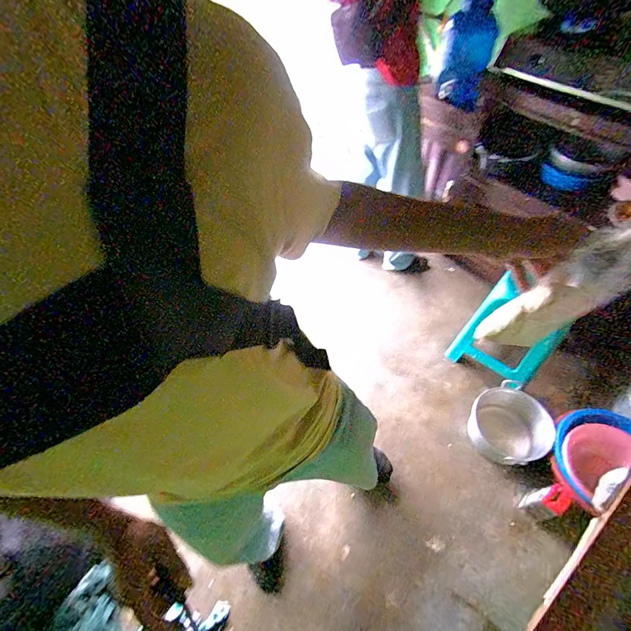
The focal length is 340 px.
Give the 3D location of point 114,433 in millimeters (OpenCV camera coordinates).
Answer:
(-179, 105, 299)

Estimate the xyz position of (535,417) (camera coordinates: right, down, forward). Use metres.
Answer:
(0.784, 0.362, 1.196)

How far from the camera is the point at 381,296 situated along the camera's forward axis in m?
1.720

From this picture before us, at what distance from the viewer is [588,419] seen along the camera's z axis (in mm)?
1129

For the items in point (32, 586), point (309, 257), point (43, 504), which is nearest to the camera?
point (43, 504)

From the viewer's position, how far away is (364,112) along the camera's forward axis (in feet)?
4.199

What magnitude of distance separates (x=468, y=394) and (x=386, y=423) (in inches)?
13.92

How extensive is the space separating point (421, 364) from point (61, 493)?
1382 millimetres

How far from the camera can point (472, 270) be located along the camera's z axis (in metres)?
1.739

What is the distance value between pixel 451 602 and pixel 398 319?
105.5 centimetres

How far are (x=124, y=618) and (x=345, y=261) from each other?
5.426 feet

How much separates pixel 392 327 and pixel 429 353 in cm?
20.8

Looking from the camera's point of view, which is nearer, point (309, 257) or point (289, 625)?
point (289, 625)

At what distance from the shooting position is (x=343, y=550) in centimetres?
112.0

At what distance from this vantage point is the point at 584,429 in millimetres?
1132

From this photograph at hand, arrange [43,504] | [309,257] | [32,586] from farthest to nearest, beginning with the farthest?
[309,257]
[32,586]
[43,504]

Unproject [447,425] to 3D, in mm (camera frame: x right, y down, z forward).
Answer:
(514, 428, 1303)

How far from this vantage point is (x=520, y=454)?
3.823 feet

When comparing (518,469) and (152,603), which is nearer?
(152,603)

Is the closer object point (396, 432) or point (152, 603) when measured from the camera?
point (152, 603)

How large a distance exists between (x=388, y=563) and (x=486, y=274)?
4.419ft

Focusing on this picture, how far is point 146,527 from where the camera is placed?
46.5 centimetres

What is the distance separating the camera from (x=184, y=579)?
0.451 m
